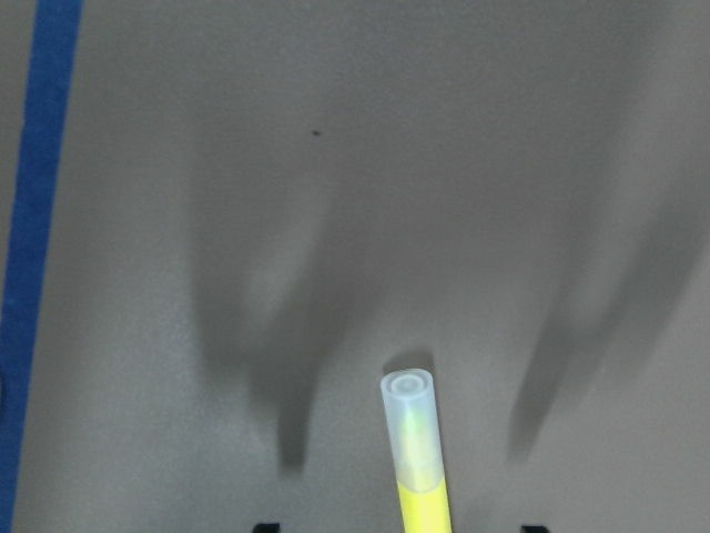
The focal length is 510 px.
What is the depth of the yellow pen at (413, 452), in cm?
15.6
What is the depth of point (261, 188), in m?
0.134
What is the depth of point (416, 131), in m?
0.132
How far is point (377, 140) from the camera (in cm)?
13.2
